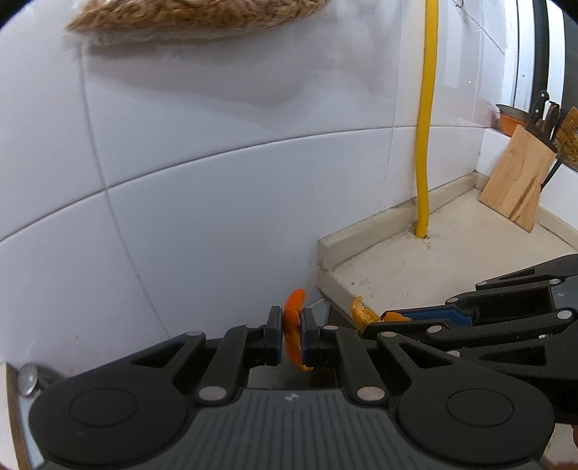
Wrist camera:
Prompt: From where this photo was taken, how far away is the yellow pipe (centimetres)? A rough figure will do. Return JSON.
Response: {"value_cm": 32}

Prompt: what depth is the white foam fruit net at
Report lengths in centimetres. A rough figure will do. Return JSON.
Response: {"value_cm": null}

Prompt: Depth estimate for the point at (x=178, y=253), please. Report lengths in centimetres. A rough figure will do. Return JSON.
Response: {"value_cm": 20}

